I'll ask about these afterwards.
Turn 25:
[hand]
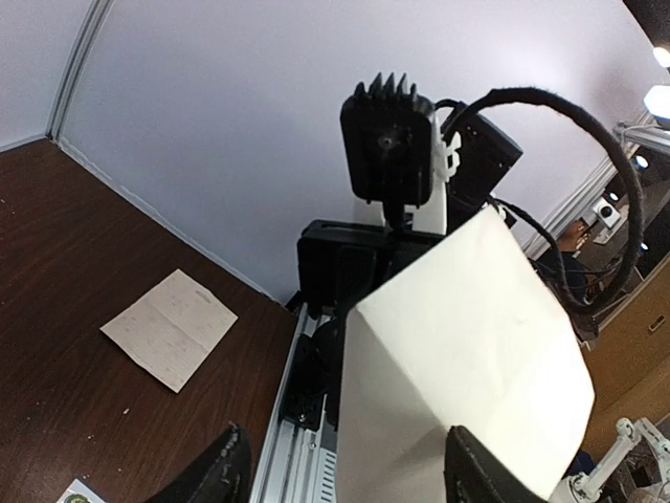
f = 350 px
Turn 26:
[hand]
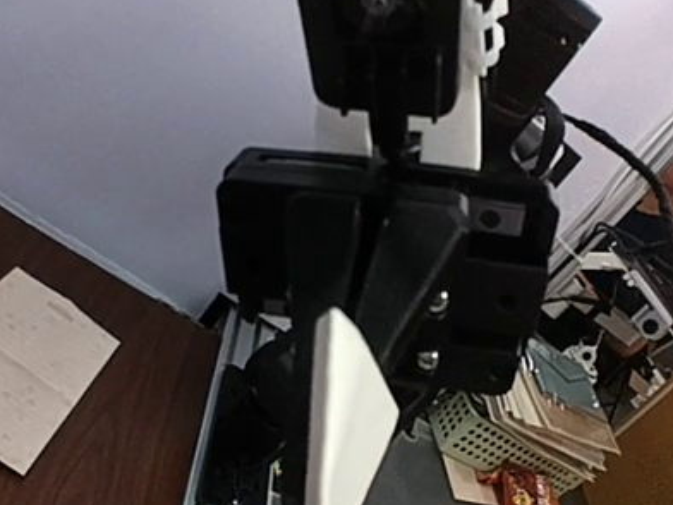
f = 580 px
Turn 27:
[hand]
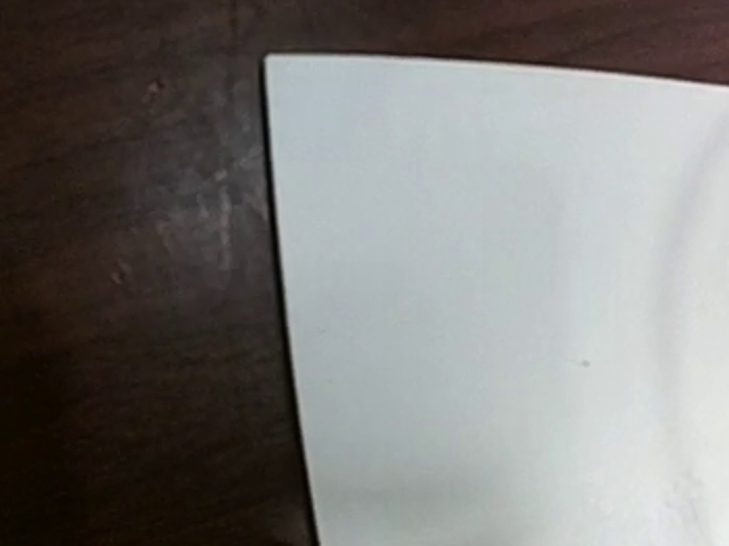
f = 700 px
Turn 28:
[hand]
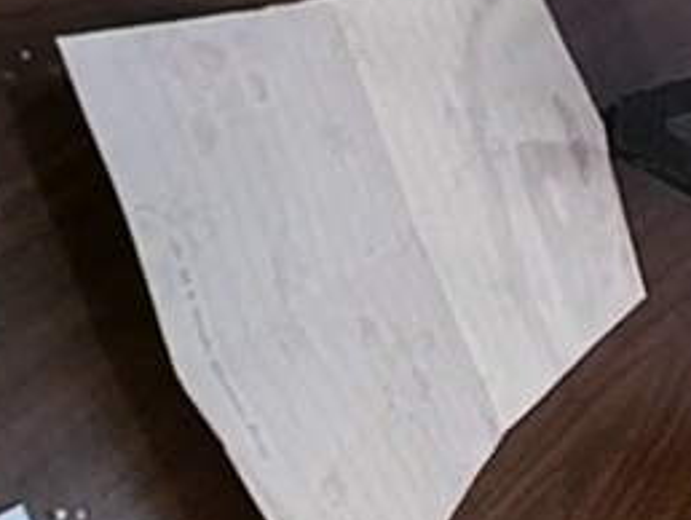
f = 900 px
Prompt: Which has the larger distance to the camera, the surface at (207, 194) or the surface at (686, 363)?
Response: The surface at (686, 363).

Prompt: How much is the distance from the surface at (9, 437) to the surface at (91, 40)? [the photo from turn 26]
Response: Roughly 0.426m.

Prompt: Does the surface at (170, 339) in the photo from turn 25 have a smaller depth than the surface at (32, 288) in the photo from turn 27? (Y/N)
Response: N.

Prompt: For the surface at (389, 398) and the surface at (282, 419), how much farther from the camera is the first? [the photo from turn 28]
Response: Roughly 0.031m.

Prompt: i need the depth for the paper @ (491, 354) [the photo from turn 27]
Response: Roughly 0.110m.

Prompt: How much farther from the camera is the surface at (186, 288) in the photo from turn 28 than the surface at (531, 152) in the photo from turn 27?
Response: 0.065m.

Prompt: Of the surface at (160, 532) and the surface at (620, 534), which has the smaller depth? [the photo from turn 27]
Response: The surface at (160, 532).

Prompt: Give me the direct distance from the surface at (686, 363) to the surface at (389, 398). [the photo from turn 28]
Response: Roughly 0.183m.

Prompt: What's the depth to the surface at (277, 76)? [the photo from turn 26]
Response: Roughly 0.606m.

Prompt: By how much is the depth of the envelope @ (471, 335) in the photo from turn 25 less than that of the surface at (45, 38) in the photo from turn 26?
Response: 0.471m.

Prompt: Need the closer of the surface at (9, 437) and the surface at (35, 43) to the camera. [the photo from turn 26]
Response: The surface at (9, 437).

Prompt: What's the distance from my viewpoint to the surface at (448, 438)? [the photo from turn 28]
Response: Roughly 0.237m.

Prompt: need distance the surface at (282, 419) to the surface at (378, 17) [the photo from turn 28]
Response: Roughly 0.129m.

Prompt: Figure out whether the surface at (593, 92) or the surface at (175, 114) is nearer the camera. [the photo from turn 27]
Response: The surface at (175, 114).

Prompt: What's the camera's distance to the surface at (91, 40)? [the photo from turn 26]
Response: Roughly 0.577m.

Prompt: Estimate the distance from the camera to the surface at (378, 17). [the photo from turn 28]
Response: Roughly 0.262m.

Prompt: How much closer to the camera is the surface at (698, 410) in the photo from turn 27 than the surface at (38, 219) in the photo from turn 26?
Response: 0.543m.

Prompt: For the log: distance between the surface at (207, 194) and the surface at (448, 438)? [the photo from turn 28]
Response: Roughly 0.096m.

